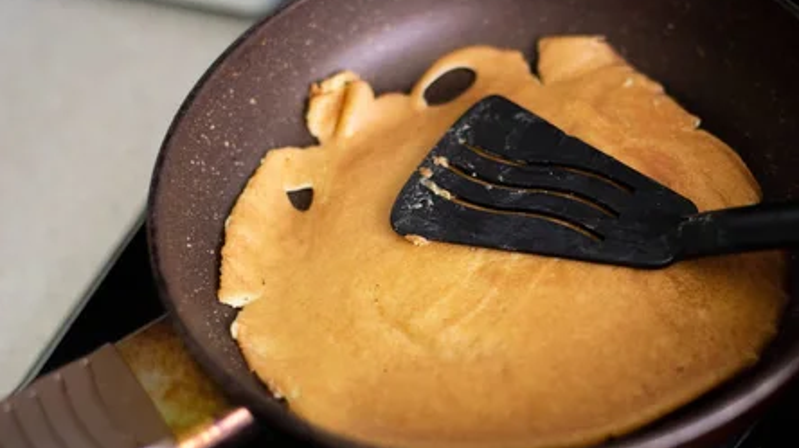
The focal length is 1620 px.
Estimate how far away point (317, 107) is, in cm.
64.5
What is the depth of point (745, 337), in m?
0.560
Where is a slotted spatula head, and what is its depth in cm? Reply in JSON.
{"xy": [535, 193], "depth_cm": 58.9}
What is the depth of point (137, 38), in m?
0.759
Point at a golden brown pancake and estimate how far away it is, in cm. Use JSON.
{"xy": [483, 306], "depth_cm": 57.0}
